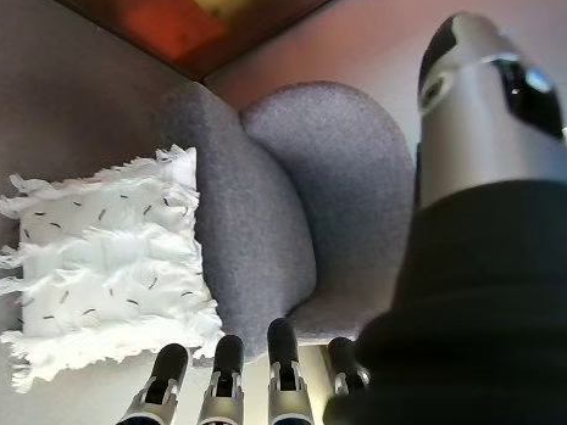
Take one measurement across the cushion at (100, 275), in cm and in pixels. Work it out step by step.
Actual span ≈ 35.4 cm
Edge pixels: (82, 180), (116, 360)
Span in the image = √((116 - 82)² + (360 - 180)²) = 183 px
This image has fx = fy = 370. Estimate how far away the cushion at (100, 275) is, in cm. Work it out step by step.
Depth = focal length × actual span / span in the image = 370 × 35.4 / 183 = 71.6 cm
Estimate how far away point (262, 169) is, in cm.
98.4
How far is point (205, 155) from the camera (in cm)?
79.6
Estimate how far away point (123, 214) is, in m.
0.676
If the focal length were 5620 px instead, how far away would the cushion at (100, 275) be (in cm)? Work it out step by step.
Depth = focal length × actual span / span in the image = 5620 × 35.4 / 183 = 1087.1 cm
